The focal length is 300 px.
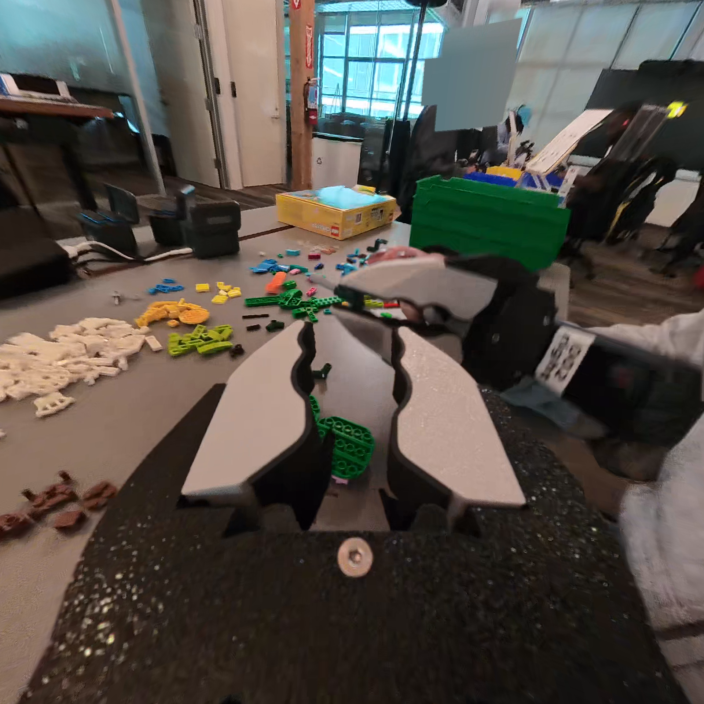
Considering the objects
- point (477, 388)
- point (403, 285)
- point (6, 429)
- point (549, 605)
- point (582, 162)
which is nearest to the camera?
point (549, 605)

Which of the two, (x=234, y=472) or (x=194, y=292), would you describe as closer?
(x=234, y=472)

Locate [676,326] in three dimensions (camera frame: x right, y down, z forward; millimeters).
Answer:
(286, -23, 260)

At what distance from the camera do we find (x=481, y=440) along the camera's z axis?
7.5cm

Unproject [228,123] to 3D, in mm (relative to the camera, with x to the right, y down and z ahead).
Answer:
(-1603, -2970, 3838)

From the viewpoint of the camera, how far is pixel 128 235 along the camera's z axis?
17.96 inches

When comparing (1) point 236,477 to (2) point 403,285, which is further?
(2) point 403,285

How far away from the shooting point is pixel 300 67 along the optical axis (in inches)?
116.88

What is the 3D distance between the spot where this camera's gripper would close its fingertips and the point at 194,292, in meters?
0.346

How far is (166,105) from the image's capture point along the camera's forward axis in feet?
12.912

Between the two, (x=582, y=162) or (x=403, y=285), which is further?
(x=582, y=162)

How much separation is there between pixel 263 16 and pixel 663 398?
5720 mm

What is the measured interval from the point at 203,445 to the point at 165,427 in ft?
0.643

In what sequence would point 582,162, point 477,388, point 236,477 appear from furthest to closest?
1. point 582,162
2. point 477,388
3. point 236,477

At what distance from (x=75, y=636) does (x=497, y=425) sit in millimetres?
90

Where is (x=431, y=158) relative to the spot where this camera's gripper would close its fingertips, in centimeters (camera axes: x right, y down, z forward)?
(46.8, -112.5, 159.0)

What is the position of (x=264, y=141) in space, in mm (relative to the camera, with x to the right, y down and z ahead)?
(-1313, -3149, 4415)

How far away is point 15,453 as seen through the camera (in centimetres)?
20.2

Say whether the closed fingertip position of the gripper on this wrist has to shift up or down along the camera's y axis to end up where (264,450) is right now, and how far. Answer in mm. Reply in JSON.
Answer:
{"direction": "down", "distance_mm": 34}

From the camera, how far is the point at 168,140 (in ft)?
13.928

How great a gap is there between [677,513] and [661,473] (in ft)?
0.135

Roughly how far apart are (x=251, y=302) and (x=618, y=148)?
117.09 inches

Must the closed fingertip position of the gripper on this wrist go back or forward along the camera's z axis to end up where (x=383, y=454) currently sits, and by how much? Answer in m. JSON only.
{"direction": "forward", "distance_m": 0.090}

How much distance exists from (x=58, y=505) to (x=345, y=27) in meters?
6.791

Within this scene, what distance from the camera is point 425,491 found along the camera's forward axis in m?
0.067

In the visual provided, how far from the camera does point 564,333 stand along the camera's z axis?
19.3 centimetres

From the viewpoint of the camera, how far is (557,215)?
517 mm
